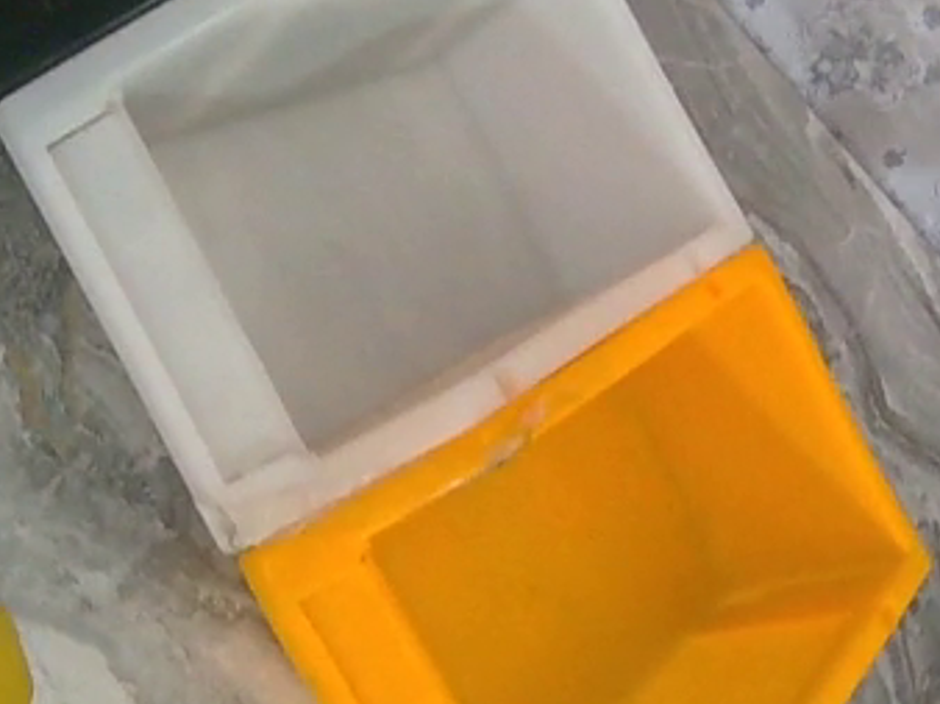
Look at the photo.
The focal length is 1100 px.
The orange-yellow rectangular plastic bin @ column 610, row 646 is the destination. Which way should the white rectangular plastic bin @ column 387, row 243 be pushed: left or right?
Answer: right
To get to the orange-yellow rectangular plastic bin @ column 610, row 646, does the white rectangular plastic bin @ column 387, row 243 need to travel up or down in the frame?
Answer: down
